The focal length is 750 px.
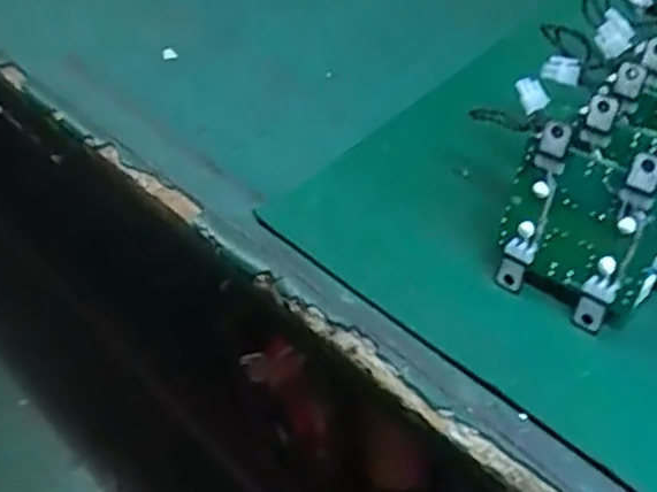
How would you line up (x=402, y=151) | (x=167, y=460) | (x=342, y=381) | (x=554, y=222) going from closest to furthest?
(x=554, y=222)
(x=402, y=151)
(x=342, y=381)
(x=167, y=460)

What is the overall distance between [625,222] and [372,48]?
44.6 cm

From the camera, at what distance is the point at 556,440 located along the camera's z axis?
0.36 metres

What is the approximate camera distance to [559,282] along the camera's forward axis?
0.41m

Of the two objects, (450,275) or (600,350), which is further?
(450,275)

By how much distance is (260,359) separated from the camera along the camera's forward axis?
88.7 cm

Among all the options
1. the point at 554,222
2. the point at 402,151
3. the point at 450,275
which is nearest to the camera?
the point at 554,222

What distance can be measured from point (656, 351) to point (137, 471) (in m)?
0.94

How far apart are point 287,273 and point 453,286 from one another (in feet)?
0.33

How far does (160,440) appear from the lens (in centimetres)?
115.0

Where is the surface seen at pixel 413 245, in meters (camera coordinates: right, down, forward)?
(0.053, 0.000, 0.465)

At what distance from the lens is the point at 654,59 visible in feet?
1.44

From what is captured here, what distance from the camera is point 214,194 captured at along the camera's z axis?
506 mm

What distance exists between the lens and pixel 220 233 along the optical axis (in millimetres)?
489

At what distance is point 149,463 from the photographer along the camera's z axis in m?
1.15

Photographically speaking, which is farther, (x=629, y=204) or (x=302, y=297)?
(x=302, y=297)

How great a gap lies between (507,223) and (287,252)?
133 millimetres

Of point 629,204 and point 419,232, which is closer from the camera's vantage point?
point 629,204

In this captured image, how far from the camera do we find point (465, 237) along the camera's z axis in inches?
18.39

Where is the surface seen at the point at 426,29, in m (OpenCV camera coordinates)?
(0.104, -0.231, 0.802)

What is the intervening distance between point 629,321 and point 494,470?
0.11m

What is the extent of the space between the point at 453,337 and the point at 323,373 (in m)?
0.42

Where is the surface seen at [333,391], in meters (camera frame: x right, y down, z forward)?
(0.005, 0.158, 0.819)
